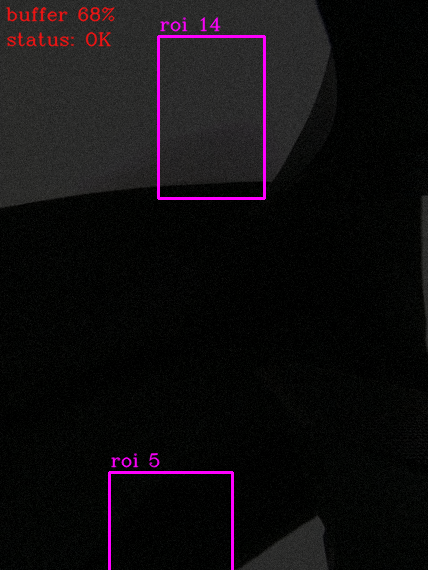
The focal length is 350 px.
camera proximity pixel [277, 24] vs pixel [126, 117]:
pixel [126, 117]
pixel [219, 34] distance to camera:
17.6 cm
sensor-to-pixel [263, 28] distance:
18.6 cm
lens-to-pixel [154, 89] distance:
16.4 cm
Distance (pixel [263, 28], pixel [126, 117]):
9.4 cm
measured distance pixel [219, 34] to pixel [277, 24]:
3.8 cm
